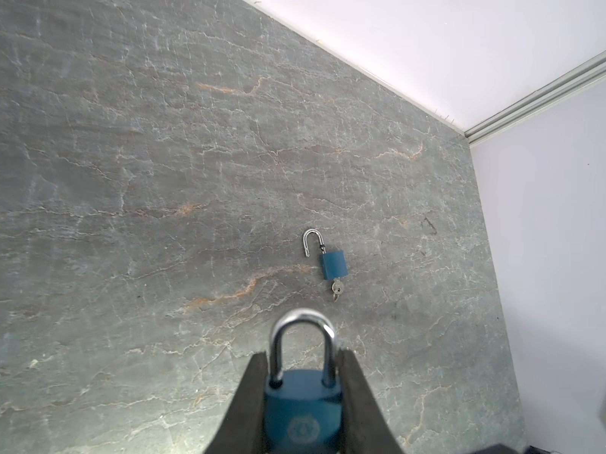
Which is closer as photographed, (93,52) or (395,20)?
(93,52)

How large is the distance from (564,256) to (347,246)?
502 millimetres

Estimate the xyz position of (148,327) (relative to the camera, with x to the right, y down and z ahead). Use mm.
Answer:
(-152, 92, 249)

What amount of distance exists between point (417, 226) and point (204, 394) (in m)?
0.438

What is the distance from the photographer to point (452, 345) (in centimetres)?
47.2

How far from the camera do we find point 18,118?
23.7 centimetres

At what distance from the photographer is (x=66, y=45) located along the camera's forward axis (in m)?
0.272

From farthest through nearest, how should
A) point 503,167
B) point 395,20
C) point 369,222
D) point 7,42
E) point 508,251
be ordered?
point 503,167
point 508,251
point 395,20
point 369,222
point 7,42

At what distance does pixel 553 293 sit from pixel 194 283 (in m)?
0.705

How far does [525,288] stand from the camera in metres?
0.584

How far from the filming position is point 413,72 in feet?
1.928

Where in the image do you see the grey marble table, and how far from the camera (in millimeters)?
[125, 197], 266 millimeters

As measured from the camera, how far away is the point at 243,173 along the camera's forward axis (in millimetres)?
344

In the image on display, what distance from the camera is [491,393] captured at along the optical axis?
1.621ft

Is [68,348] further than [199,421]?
No

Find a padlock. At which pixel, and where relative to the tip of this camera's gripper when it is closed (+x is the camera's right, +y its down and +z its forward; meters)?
(303, 408), offset (0.003, -0.005, -0.026)

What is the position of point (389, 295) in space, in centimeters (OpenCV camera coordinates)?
(14.1, 10.4, 42.4)

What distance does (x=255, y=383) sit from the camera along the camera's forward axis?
7.6cm

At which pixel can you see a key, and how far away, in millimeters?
(337, 290), 367 millimeters

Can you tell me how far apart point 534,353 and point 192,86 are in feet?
2.609
